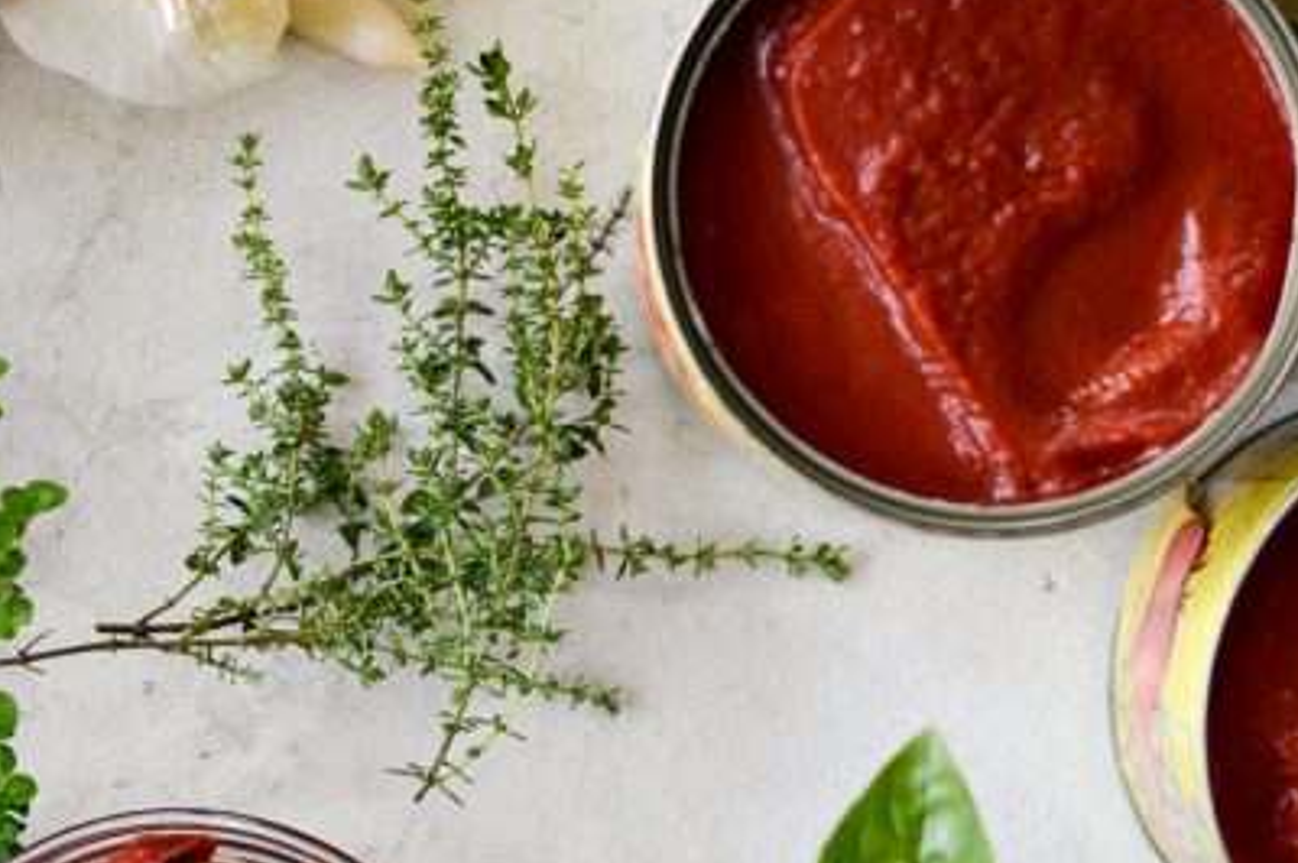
[request] Check whether the width of the fresh thyme sprig @ column 442, row 462 is under 0.2 m. (yes/no)
[reply] yes
[request] Quick check: how far is the fresh thyme sprig @ column 442, row 462 from the can of tomato puree @ column 984, row 186?
[reply] Just about 0.101 m.
[request] what is distance of the fresh thyme sprig @ column 442, row 462 to the camera
[reply] 0.596 m, roughly.
